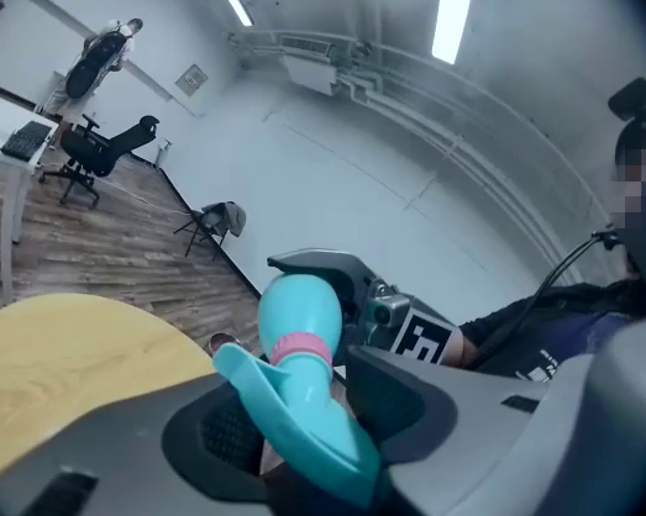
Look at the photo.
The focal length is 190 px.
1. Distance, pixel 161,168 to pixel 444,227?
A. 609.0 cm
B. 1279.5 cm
A
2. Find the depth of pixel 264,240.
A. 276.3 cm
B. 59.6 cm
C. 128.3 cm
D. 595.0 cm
A
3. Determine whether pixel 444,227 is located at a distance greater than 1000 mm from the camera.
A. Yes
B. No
A
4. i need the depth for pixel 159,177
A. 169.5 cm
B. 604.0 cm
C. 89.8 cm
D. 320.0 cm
D
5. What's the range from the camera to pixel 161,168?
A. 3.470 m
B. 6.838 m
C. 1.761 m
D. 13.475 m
A
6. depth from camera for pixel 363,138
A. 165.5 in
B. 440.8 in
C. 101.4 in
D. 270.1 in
C
